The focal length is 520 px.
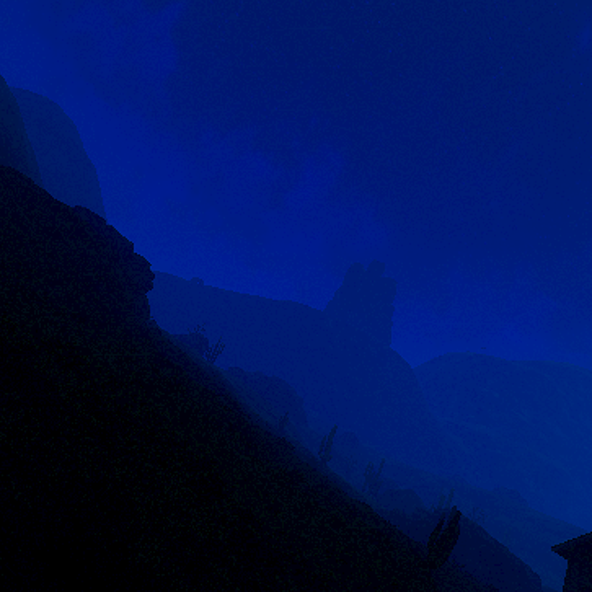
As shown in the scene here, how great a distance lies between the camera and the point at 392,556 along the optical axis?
21496mm

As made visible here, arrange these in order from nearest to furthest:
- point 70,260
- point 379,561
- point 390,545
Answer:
point 379,561 < point 390,545 < point 70,260

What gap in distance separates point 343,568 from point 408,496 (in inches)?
2320

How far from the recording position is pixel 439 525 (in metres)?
23.5

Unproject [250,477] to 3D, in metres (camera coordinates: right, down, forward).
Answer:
(-1.84, 6.69, 20.04)

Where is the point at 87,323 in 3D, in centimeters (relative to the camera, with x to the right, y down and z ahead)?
(-1098, 146, 2623)

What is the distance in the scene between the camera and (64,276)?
1046 inches

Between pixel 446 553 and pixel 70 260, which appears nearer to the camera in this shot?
pixel 446 553

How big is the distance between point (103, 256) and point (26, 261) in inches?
428

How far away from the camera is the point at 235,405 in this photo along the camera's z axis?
38066mm

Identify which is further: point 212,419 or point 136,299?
point 136,299

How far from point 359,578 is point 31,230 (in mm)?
24247

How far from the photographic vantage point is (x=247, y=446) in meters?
24.7

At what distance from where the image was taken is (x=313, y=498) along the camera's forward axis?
2334 centimetres

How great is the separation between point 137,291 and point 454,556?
35891 millimetres

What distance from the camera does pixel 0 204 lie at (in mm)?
28471

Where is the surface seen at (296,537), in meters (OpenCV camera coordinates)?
(-0.15, 7.92, 18.20)

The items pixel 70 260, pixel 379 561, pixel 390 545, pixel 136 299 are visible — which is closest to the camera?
pixel 379 561

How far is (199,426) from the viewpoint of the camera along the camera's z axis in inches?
851

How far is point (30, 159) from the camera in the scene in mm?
65229

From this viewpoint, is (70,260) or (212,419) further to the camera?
(70,260)

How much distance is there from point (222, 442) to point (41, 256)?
14.0 meters

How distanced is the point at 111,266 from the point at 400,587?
26284mm
